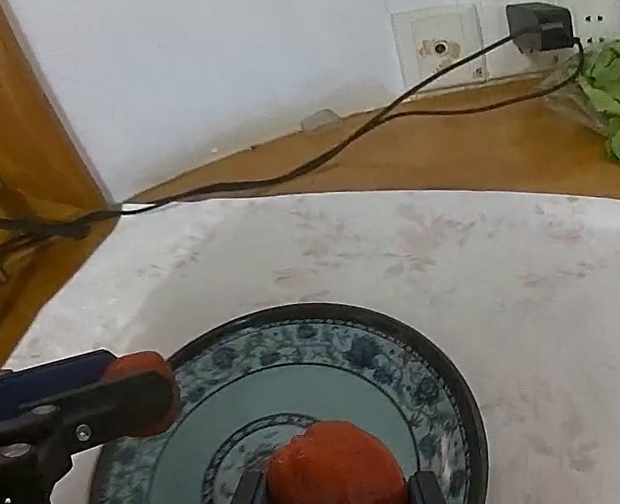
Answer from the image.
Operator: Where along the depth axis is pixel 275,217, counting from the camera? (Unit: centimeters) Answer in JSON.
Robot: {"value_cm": 37.4}
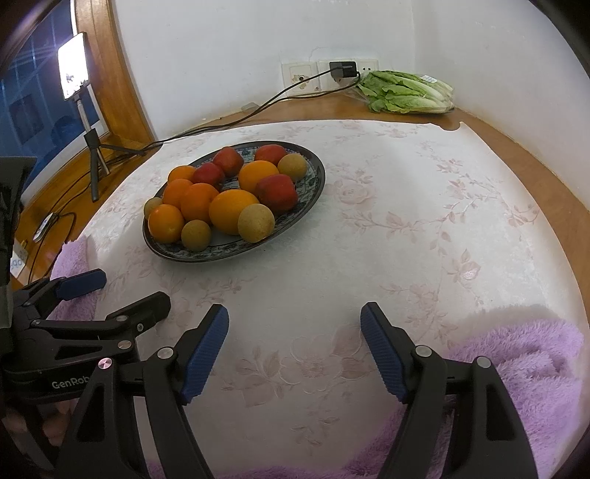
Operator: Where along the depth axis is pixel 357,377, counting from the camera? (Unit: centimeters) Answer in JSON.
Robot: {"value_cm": 10.1}
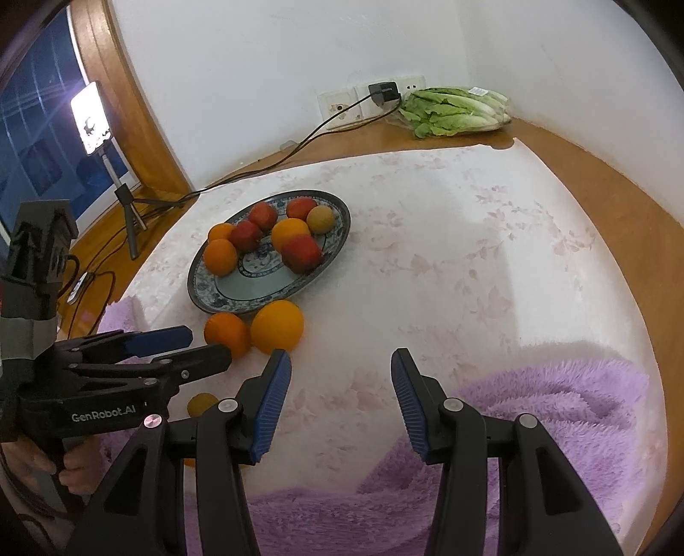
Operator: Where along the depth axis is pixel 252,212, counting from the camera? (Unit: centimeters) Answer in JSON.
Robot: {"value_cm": 26.5}
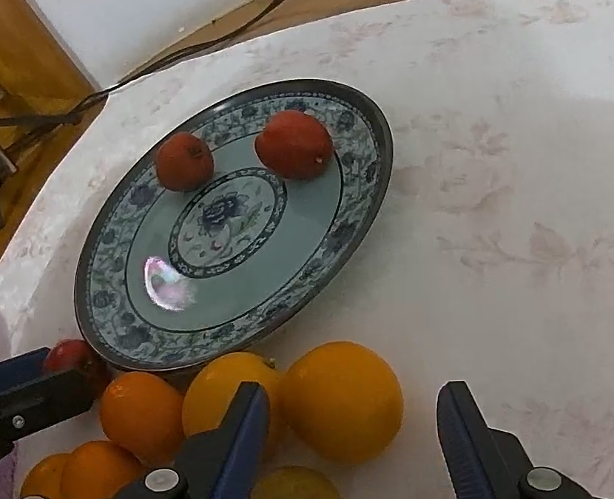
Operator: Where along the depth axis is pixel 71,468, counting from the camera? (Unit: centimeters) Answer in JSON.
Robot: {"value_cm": 13.6}
